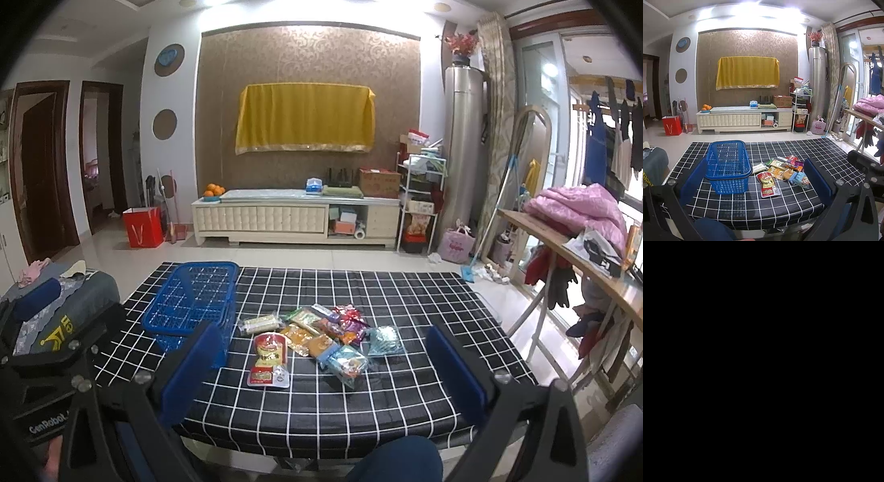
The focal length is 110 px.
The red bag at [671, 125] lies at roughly 159.4 cm from the camera.
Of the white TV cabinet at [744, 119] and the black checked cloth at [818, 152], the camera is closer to the black checked cloth.
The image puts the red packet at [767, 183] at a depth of 42.8 cm.
